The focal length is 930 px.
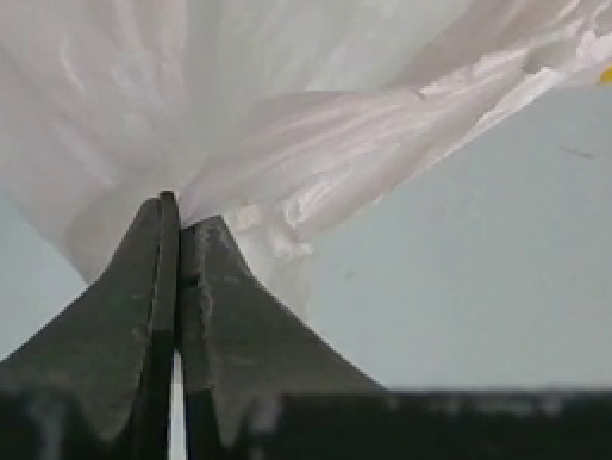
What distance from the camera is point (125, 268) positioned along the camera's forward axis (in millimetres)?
110

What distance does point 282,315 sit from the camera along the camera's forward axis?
0.097 meters

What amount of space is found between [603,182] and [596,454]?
30.2 cm

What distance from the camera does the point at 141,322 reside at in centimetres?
9.4

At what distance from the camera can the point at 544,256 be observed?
12.58 inches

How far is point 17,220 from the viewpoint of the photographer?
0.286m

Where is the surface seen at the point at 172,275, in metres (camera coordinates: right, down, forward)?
(-0.016, 0.005, 0.110)

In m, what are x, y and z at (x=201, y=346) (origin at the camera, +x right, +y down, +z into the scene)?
(-0.010, 0.011, 0.089)

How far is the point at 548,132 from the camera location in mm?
318

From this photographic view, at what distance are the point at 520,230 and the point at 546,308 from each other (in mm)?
27

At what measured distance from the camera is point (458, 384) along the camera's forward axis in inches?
12.43

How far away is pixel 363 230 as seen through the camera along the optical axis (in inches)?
12.10

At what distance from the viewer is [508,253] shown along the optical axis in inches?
12.49

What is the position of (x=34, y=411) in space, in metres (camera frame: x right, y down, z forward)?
(-0.010, 0.007, 0.034)
